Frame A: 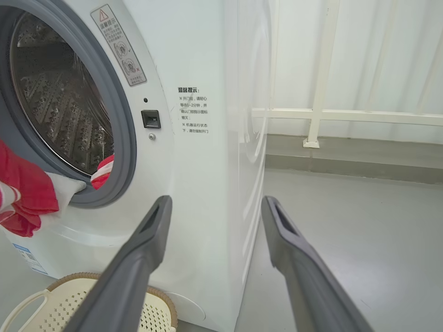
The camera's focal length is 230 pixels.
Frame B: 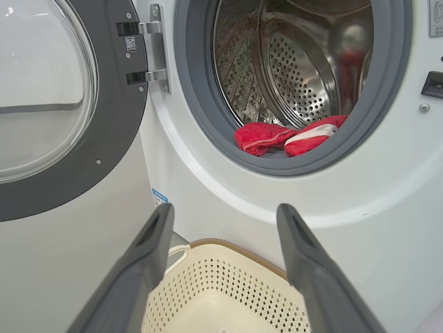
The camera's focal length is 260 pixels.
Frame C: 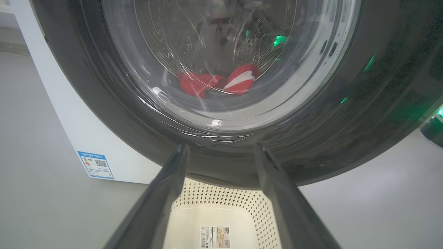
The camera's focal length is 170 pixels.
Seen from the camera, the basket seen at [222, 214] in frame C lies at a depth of 487mm.
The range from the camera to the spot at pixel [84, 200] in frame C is 447mm.
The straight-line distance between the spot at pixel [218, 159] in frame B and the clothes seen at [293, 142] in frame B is 142mm.
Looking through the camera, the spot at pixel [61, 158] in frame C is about 529mm away.
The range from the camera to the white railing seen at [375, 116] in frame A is 924mm.
